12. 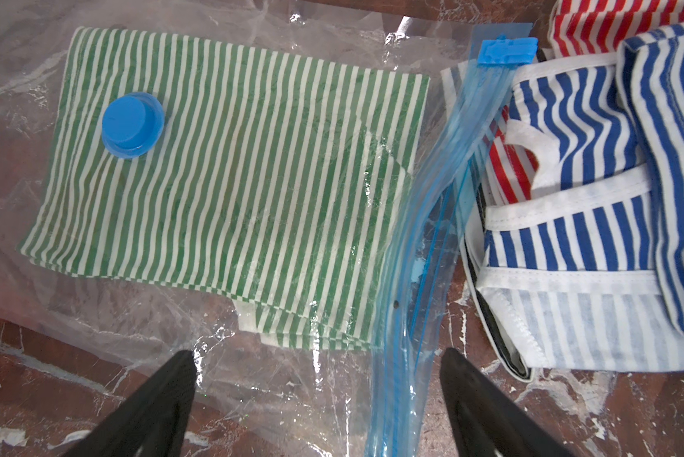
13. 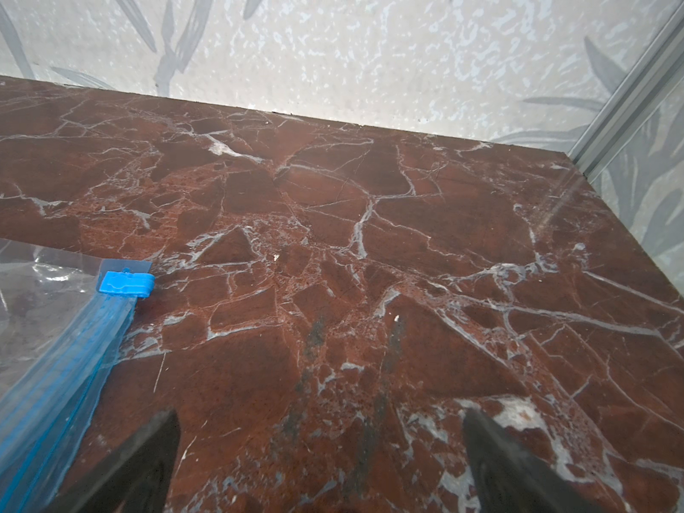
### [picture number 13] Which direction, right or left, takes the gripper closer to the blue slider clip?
left

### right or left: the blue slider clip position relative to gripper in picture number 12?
right

